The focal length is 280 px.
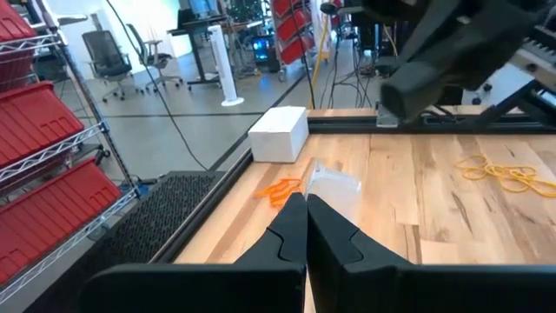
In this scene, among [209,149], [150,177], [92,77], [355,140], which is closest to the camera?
[355,140]

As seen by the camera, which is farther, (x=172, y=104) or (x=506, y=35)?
(x=172, y=104)

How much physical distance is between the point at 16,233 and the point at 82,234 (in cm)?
19.7

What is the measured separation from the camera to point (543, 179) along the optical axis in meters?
0.472

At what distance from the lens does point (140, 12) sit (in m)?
4.245

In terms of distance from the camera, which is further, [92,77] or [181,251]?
[92,77]

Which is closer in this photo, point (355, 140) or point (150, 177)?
point (355, 140)

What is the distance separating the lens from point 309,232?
0.085 m

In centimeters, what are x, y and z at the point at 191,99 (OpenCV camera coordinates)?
(-124.0, -83.5, 393.2)

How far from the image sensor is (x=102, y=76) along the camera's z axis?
4419 mm

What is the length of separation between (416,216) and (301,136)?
32.7 cm

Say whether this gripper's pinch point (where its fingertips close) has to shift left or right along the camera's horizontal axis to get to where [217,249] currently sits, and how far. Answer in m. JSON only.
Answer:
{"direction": "left", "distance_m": 0.111}

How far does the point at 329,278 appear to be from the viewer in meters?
0.070

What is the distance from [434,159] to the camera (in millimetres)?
572

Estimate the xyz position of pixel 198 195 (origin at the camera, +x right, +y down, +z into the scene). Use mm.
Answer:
(-249, 110, 859)

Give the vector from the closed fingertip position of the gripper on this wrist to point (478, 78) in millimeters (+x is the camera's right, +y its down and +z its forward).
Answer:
(130, -76, 87)

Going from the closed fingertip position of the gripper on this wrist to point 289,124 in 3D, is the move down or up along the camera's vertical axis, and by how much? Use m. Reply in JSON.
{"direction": "up", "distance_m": 0.098}

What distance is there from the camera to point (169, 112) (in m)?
3.400

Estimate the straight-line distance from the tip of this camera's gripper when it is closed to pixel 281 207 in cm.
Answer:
41.4

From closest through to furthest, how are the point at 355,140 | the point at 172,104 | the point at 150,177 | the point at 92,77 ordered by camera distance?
1. the point at 355,140
2. the point at 150,177
3. the point at 172,104
4. the point at 92,77

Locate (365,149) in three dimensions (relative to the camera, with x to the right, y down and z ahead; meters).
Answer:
(0.198, -0.024, 0.653)

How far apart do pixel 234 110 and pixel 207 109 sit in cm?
40.3

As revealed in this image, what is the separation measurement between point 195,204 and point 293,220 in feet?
2.581

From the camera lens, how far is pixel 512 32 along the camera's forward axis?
0.169 metres

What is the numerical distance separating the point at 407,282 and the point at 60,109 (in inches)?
51.86

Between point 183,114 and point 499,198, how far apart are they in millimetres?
3378

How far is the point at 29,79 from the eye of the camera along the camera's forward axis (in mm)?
1064
